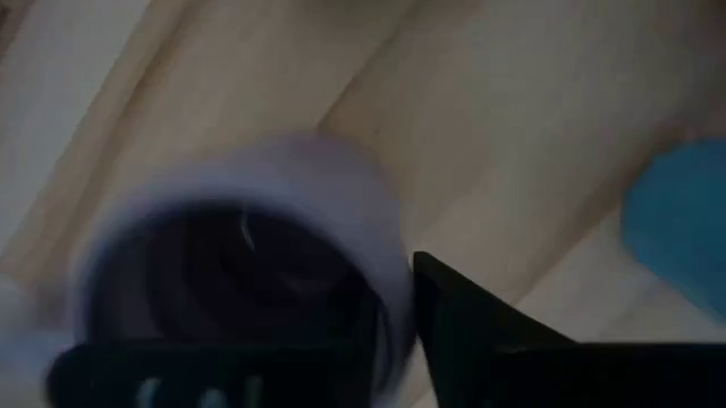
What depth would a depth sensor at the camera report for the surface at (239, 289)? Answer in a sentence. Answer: It's about 131 mm away.
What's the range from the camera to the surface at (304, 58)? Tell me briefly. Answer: Close to 168 mm.
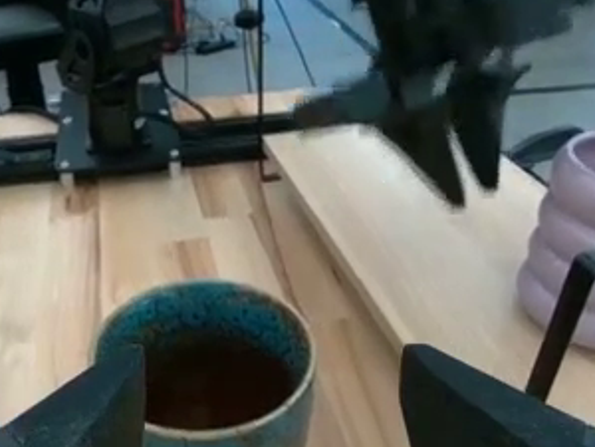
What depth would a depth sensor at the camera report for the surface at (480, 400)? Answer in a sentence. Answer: It's about 84 mm away.
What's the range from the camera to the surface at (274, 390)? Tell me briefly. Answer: Close to 318 mm.
